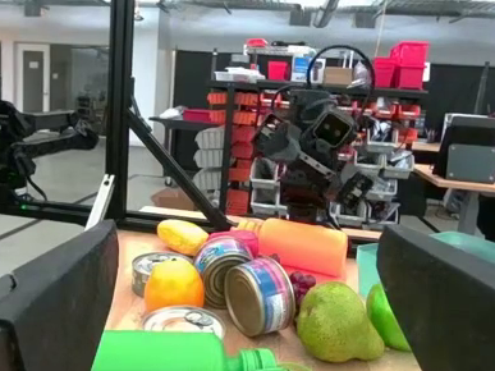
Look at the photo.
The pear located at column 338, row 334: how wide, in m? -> The pear located at column 338, row 334: about 0.071m.
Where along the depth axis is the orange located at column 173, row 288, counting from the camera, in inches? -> 18.3in, roughly.
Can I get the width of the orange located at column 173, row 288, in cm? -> I'd put it at 6.4cm.
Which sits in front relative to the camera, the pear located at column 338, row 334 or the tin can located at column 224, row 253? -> The pear is in front.
